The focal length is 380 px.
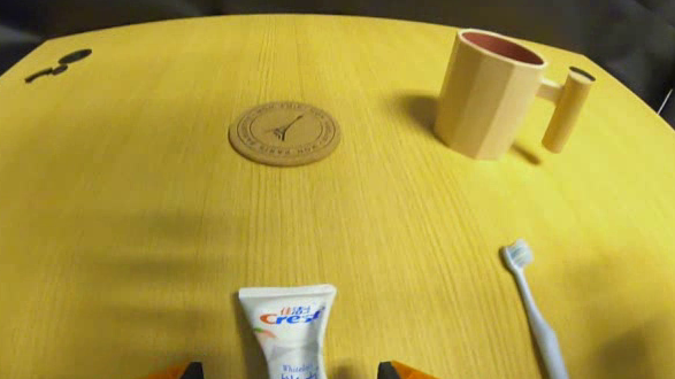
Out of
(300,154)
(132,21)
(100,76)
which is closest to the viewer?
(300,154)

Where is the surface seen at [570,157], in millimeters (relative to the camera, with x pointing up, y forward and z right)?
(42, 345, 258)

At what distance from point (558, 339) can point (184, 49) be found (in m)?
0.532

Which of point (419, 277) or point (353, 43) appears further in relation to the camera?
point (353, 43)

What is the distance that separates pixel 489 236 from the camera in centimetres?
24.8

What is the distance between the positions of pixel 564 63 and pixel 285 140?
60.6cm

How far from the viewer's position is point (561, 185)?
0.304m

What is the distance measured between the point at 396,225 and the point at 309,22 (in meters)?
0.463

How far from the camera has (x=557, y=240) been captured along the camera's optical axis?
0.251 m

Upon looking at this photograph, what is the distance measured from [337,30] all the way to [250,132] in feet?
1.098

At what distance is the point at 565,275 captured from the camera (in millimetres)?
228

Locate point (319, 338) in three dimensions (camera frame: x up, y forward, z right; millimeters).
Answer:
(-80, 161, -7)

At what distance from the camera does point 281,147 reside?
11.29 inches

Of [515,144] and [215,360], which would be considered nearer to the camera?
[215,360]

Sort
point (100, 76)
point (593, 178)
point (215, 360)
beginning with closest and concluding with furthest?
point (215, 360) < point (593, 178) < point (100, 76)

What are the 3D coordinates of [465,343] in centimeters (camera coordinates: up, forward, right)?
(-9.8, 18.5, 7.6)

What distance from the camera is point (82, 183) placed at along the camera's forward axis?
0.772ft

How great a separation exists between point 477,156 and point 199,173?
0.233 m

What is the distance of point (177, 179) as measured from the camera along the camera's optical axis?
0.824 feet

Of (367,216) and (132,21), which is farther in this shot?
(132,21)

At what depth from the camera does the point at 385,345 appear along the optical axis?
18.1 cm

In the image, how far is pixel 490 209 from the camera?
0.268 metres

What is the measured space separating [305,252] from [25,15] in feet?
2.157
